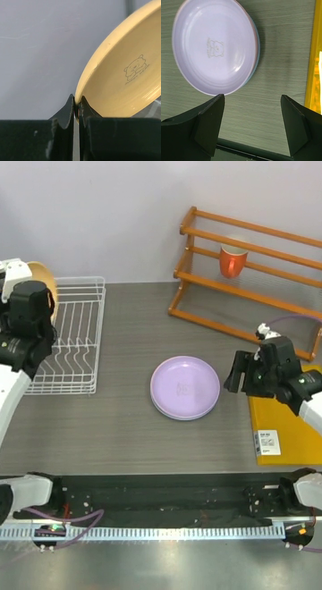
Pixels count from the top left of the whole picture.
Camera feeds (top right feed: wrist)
* **distance camera to the lilac plate at (213, 47):** 28.5 cm
* **the lilac plate at (213, 47) lateral offset from jaws:** Left 8.6 cm
